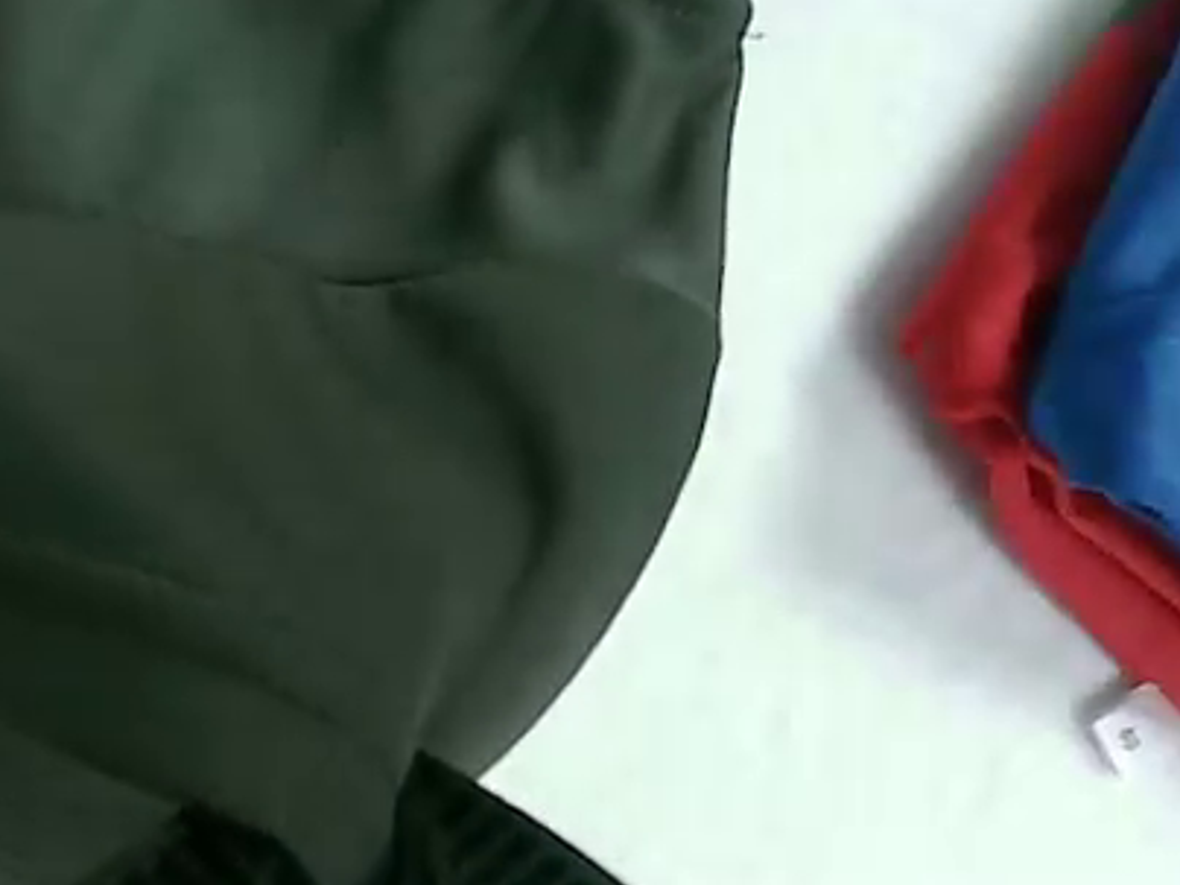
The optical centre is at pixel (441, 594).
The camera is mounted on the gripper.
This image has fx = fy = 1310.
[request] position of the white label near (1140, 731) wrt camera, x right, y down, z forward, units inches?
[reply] [5.3, 1.0, 10.0]
